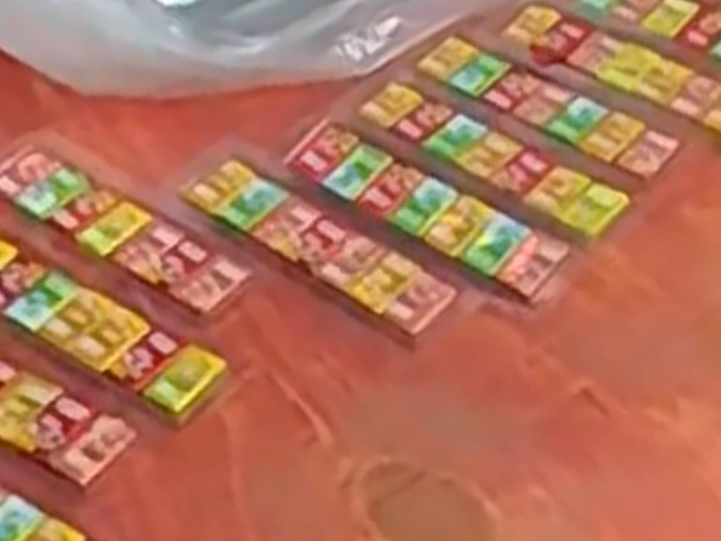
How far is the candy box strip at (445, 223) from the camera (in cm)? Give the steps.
Opposite edges: (298, 142), (555, 277)
Real span ≈ 11.0 cm
Apparent span = √((555 - 298)² + (277 - 142)²) = 290 px
Focal length ≈ 1530 px
Depth = focal length · real span / apparent span = 1530 · 11.0 / 290 = 58.0 cm
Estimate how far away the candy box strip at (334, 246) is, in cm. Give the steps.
Opposite edges: (201, 172), (439, 316)
Real span ≈ 10.3 cm
Apparent span = √((439 - 201)² + (316 - 172)²) = 278 px
Depth = focal length · real span / apparent span = 1530 · 10.3 / 278 = 56.7 cm
